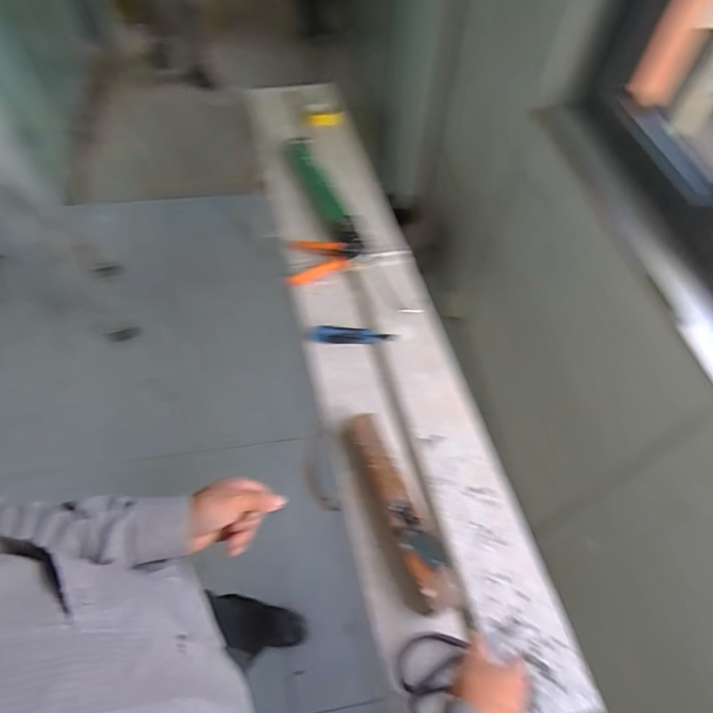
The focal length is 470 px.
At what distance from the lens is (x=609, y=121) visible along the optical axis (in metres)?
1.207

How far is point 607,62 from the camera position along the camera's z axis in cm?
109.0

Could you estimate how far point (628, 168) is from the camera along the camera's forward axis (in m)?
1.316

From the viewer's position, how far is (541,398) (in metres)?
1.858

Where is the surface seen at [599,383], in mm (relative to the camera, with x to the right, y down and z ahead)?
(929, 104, 1746)

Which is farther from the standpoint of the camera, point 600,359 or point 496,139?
point 600,359

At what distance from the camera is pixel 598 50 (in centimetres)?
108.1

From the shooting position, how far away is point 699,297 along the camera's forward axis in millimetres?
1450

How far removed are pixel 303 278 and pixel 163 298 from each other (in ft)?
3.701

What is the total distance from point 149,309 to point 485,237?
134.0cm

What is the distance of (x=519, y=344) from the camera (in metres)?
1.849

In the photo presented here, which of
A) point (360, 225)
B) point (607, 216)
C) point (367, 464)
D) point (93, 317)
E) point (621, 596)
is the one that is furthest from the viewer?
point (93, 317)

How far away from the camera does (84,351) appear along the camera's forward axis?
1765 mm

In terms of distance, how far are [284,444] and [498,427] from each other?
92.1cm

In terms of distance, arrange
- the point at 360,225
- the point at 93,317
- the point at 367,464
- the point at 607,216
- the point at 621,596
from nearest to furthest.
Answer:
the point at 367,464 < the point at 360,225 < the point at 607,216 < the point at 621,596 < the point at 93,317

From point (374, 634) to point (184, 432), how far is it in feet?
4.296

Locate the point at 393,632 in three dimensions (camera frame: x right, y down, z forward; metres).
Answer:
(0.051, 0.378, 0.626)

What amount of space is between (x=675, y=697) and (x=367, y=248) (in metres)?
1.642

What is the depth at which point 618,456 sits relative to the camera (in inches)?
68.93

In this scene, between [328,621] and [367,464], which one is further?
[328,621]

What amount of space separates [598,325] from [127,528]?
166.2cm

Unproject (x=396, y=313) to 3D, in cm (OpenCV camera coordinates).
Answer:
(8.2, -8.6, 94.4)

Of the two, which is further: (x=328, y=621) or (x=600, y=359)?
(x=600, y=359)
